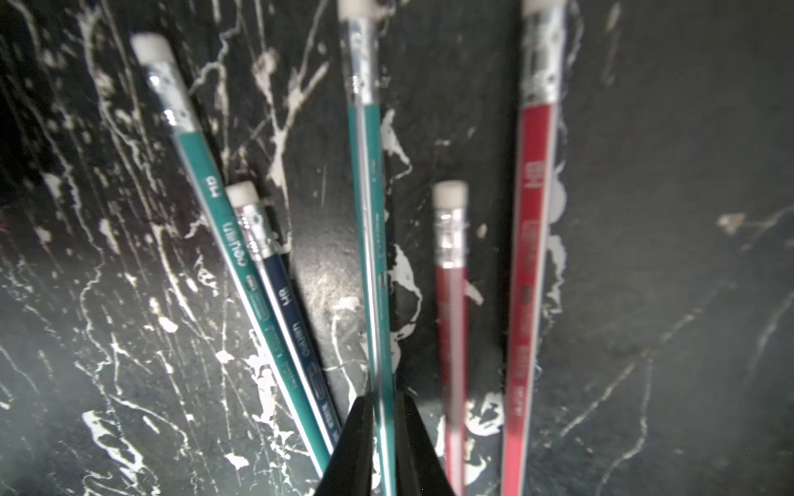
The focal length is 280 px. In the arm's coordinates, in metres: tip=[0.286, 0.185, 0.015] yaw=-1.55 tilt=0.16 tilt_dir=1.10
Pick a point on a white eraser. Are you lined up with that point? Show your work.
White eraser: at (450, 191)
Where the gripper would land: (386, 409)
Error right in the image ~ 0.015 m
Error up in the image ~ 0.070 m
Image right, in the arm's axes = (cos(yaw), sin(yaw)) = (cos(-1.55), sin(-1.55)) = (0.021, -1.000)
Image up, in the arm's axes = (-sin(yaw), cos(yaw)) = (1.000, 0.021)
Move = error right * image right + error up * image up = 0.015 * (0.021, -1.000) + 0.070 * (1.000, 0.021) = (0.070, -0.014) m
New position = tip + move = (0.286, 0.185) + (0.070, -0.014) = (0.356, 0.171) m
Distance to move = sqrt(0.070**2 + (-0.014)**2) = 0.071 m
Lined up (within 0.02 m)? 0.071 >= 0.02, so no
